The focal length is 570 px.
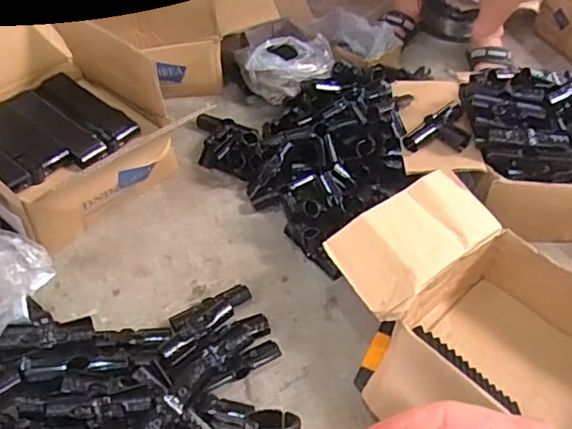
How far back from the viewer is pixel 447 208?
90.1cm

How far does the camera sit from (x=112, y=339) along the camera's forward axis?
0.850 metres

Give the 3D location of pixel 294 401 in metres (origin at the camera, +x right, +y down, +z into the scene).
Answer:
(0.012, 0.270, 0.828)

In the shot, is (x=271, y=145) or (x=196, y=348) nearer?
(x=196, y=348)

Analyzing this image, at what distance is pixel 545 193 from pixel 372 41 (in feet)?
2.132

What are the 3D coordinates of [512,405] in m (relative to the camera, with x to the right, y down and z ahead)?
(0.314, 0.265, 0.793)

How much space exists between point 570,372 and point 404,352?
32.7cm

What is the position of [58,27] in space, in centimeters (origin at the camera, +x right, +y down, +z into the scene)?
(-46.3, -38.0, 116.4)

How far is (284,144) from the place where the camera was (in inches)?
42.29

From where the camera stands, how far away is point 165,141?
42.00 inches

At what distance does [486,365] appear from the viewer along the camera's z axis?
84.6 cm

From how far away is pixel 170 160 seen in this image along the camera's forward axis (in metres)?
1.154

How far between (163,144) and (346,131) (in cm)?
34.4

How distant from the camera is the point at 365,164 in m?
1.075

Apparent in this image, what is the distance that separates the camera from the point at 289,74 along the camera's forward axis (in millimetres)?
1286

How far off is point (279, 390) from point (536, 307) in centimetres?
43.5

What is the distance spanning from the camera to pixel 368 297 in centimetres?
82.1

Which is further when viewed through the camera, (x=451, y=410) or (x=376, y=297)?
(x=376, y=297)

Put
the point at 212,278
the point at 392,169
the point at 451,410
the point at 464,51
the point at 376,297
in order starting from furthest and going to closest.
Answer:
the point at 464,51, the point at 392,169, the point at 212,278, the point at 376,297, the point at 451,410

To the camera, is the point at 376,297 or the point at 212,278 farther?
the point at 212,278

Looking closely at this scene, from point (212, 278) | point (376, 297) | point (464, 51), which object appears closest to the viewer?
point (376, 297)

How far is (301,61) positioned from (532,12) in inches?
31.53

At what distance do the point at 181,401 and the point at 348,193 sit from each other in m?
0.463
